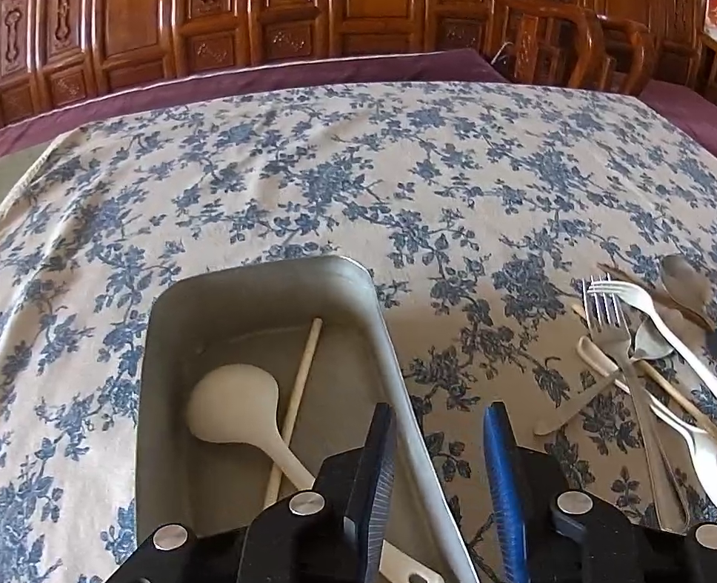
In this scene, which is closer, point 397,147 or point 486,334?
point 486,334

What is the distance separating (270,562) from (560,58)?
99.7cm

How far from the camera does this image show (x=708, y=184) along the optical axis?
437 millimetres

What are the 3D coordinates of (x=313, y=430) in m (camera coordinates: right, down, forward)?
(-0.025, 0.073, 0.235)

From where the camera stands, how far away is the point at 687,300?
0.286 metres

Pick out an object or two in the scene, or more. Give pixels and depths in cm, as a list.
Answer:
- metal tray (353,373): 26.0 cm
- white ladle (235,404): 22.6 cm
- pale chopstick (296,400): 24.3 cm
- purple-cushioned bench (716,125): 84.7 cm

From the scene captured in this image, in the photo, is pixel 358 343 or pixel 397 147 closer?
pixel 358 343

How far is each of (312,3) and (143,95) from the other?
0.514 meters

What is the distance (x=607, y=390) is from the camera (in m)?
0.242

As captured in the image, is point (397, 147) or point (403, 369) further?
point (397, 147)

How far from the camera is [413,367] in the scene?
0.869 feet

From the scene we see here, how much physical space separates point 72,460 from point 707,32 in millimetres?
1975

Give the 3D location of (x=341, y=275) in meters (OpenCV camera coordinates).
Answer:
(-0.010, -0.009, 0.258)

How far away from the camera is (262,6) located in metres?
1.065

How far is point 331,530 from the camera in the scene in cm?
7.6

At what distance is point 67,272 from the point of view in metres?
0.343

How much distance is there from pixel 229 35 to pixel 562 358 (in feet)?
4.041

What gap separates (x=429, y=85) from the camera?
62.6 centimetres
